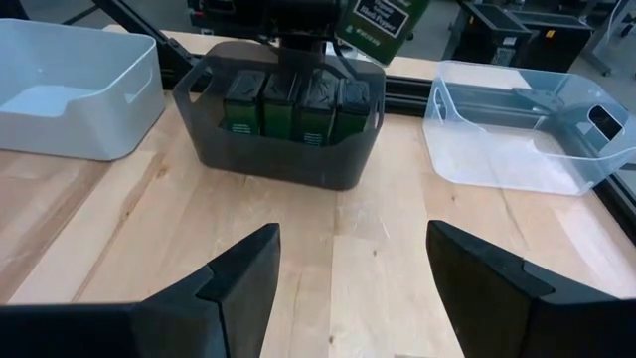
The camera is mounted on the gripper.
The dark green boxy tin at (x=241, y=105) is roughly 3.1 cm across.
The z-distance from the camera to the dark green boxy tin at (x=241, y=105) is 28.5 cm.
